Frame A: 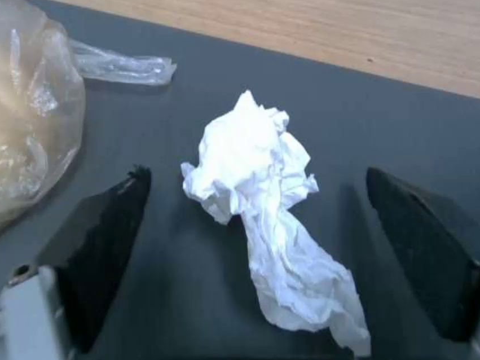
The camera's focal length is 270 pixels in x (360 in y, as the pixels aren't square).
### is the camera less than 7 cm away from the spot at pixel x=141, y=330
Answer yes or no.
No.

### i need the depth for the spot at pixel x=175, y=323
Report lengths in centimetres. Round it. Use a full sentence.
From where the picture was taken, the spot at pixel x=175, y=323 is about 11 cm away.

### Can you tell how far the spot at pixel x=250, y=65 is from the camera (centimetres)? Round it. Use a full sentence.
From the look of it, the spot at pixel x=250, y=65 is 19 cm from the camera.

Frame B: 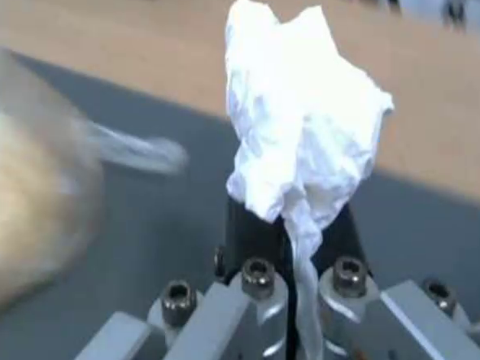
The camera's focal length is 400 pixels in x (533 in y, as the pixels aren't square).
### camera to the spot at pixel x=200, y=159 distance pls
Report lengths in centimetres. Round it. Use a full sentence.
Looking through the camera, the spot at pixel x=200, y=159 is about 24 cm away.

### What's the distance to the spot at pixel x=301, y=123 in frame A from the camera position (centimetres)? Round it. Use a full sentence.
Along the camera's viewing axis, the spot at pixel x=301, y=123 in frame A is 17 cm out.

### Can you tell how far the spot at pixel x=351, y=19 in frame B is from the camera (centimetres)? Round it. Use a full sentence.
Looking through the camera, the spot at pixel x=351, y=19 in frame B is about 41 cm away.

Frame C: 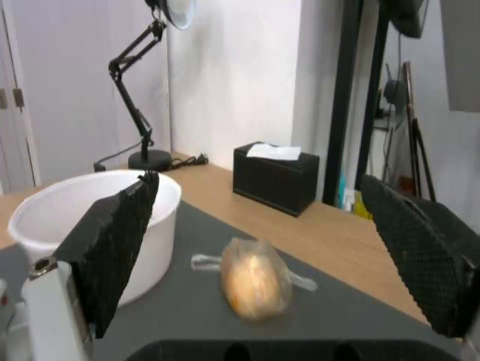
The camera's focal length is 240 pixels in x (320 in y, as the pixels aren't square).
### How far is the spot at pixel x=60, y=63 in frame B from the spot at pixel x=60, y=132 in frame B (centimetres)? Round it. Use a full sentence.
The distance of the spot at pixel x=60, y=63 in frame B from the spot at pixel x=60, y=132 in frame B is about 12 cm.

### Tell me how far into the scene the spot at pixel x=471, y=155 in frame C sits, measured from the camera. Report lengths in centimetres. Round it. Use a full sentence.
The picture puts the spot at pixel x=471, y=155 in frame C at a depth of 206 cm.

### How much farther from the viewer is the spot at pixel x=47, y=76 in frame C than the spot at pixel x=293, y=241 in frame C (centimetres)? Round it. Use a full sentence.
Measured from the camera, the spot at pixel x=47, y=76 in frame C sits behind the spot at pixel x=293, y=241 in frame C by 40 cm.

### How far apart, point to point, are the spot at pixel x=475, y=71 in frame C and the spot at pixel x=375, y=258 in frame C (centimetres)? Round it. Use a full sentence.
The segment joining the spot at pixel x=475, y=71 in frame C and the spot at pixel x=375, y=258 in frame C has a length of 133 cm.

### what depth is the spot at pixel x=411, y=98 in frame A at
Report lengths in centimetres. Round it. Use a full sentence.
From where the picture was taken, the spot at pixel x=411, y=98 in frame A is about 20 cm away.

